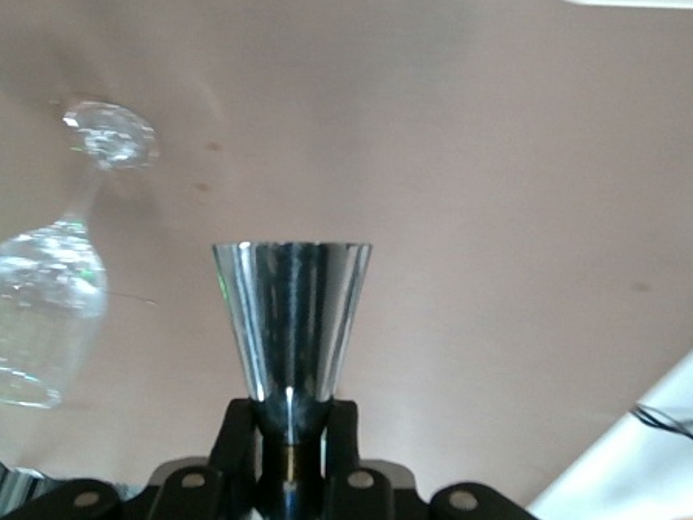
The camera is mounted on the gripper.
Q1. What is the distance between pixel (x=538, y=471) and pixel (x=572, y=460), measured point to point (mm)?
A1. Estimated: 85 mm.

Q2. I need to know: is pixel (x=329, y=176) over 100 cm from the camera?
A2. No.

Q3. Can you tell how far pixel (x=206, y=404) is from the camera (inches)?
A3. I'd estimate 36.2 in.

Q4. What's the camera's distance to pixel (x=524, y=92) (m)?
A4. Roughly 0.372 m.

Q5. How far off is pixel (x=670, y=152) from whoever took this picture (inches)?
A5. Pixel (x=670, y=152) sits about 15.9 in away.

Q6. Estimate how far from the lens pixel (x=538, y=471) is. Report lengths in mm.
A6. 1049 mm.

